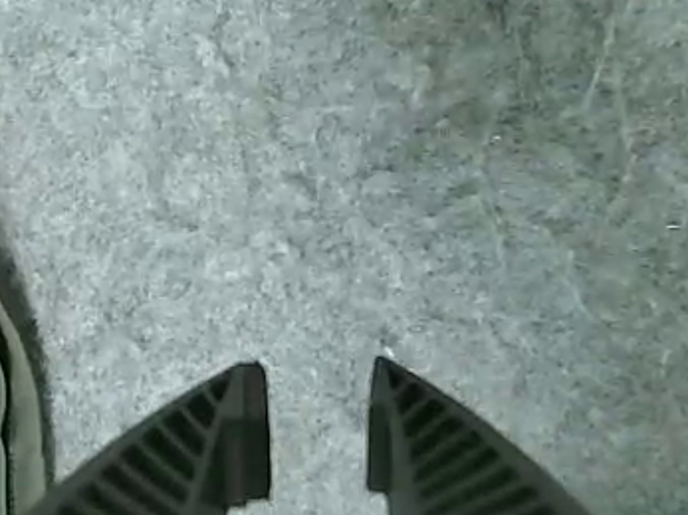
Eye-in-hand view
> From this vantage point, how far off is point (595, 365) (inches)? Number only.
9.4
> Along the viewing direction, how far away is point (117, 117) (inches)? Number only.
9.9
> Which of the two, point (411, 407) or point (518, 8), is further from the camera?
point (518, 8)
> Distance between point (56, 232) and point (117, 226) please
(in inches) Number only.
0.7
